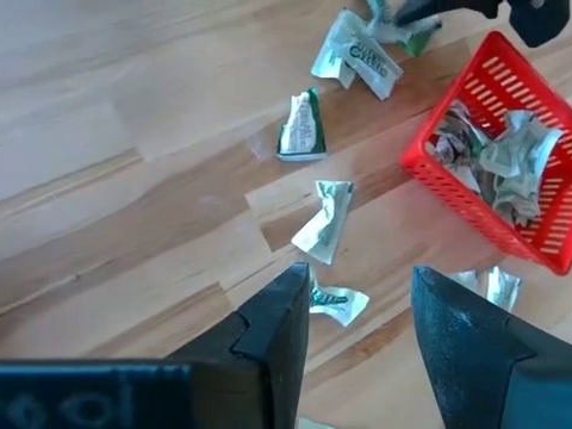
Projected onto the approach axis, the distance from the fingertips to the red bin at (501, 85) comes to 8 in.
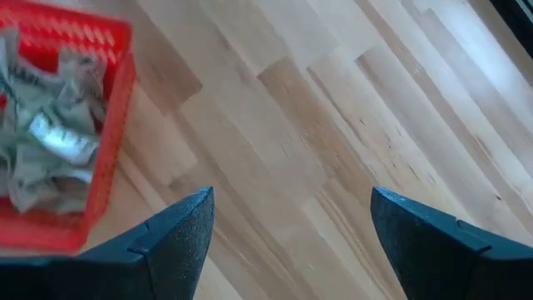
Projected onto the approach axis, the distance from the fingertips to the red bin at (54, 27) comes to 5 in.
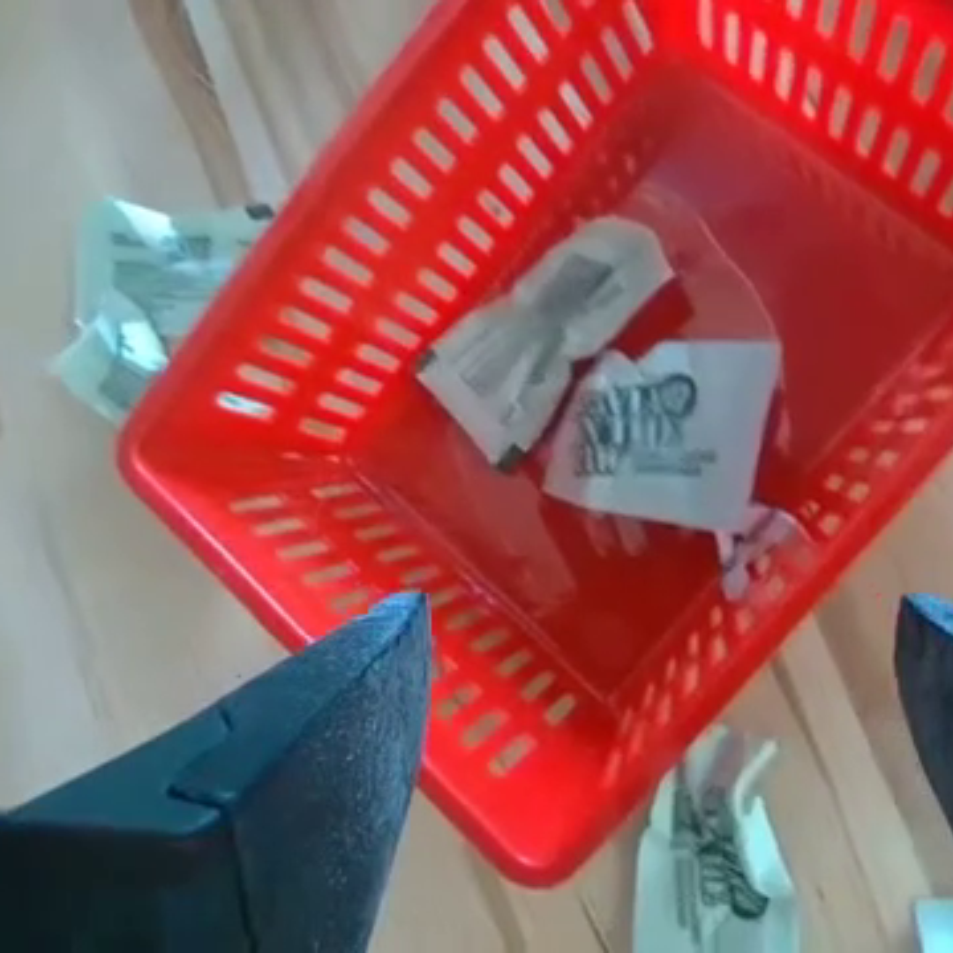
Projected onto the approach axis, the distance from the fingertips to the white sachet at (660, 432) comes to 3 in.
